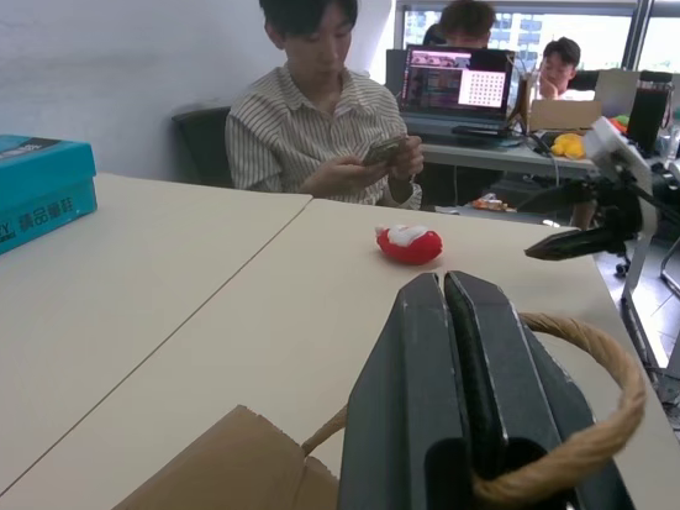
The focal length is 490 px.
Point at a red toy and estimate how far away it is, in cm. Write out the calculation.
Position in the image: (415, 246)
Endpoints: (379, 245), (442, 245)
Size in pixels = 442 - 379 = 63 px
True size ≈ 7.7 cm
Distance from the camera = focal length · true size / size in pixels = 490 · 7.7 / 63 = 59.9 cm
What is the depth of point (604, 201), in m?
0.46
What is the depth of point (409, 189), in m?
1.09
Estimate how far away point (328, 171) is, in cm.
105.3
